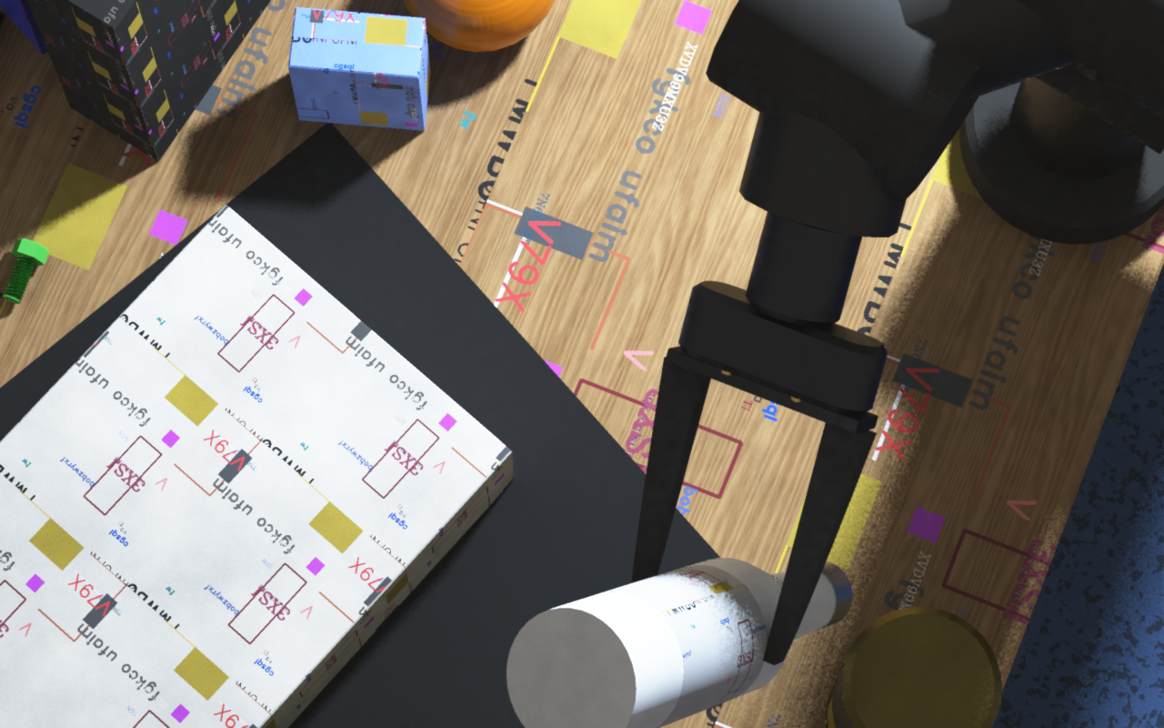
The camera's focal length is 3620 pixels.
From the viewpoint of this photo, the bolt at column 24, row 267 is 1.81 meters away.
From where the picture was taken, the bottle at column 658, row 646 is about 1.46 meters away.
The bolt at column 24, row 267 lies at a distance from the box at column 360, row 68 of about 0.20 meters.
Measured from the camera, the box at column 360, row 68 is 1.77 meters away.
Straight-line distance, the bottle at column 658, row 646 to the spot at pixel column 391, row 81: 0.42 meters.
